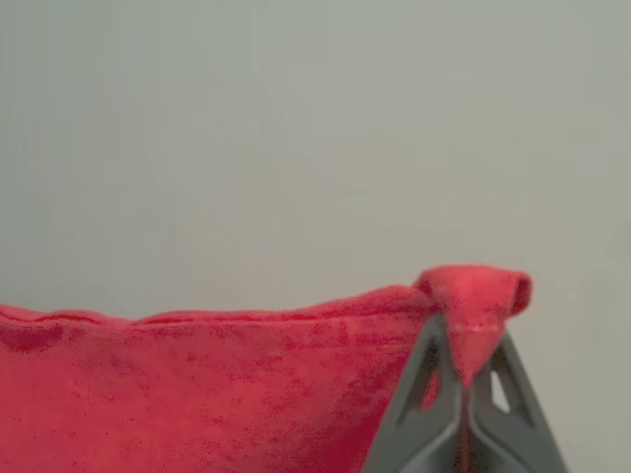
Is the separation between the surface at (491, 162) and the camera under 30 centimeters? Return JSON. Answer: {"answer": false}
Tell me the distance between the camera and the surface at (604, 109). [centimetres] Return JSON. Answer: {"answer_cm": 33.3}
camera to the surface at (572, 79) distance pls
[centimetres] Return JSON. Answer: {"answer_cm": 34.0}
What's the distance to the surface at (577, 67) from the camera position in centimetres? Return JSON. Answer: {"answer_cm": 33.8}
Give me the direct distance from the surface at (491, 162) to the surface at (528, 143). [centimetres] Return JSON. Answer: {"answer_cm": 2.5}
